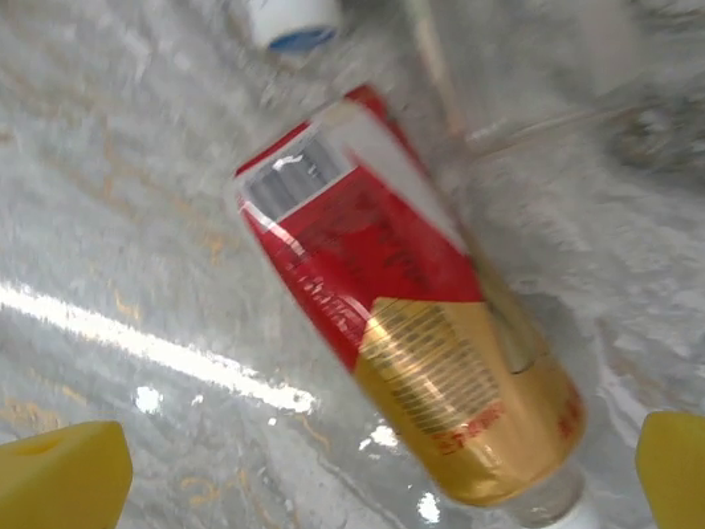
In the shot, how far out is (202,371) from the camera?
231 millimetres

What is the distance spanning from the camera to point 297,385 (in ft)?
0.75

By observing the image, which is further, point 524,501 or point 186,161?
point 186,161

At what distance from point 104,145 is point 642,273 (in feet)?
0.77

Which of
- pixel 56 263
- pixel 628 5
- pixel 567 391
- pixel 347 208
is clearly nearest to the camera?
pixel 347 208

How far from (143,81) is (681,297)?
9.64 inches

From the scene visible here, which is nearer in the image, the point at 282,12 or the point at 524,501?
the point at 282,12

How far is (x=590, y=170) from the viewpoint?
0.688 ft

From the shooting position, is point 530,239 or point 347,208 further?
point 530,239

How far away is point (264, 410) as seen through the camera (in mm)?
233

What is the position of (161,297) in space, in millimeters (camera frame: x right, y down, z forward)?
(-82, 14, 226)

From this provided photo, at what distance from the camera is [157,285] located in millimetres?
225

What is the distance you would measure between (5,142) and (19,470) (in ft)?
0.62

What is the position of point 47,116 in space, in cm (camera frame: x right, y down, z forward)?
(-12.6, -6.1, 21.5)

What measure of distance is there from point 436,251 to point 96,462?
102 millimetres

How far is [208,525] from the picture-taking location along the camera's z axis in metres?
0.24

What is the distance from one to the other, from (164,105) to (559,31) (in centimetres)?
16.4

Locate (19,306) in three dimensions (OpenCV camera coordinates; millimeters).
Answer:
(-143, 18, 229)

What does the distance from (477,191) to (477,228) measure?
16mm

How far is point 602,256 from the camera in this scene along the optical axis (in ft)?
0.71

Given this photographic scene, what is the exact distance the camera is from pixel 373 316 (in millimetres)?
157

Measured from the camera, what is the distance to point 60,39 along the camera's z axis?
0.21 m

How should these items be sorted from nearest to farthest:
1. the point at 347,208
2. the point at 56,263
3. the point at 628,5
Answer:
the point at 347,208, the point at 628,5, the point at 56,263
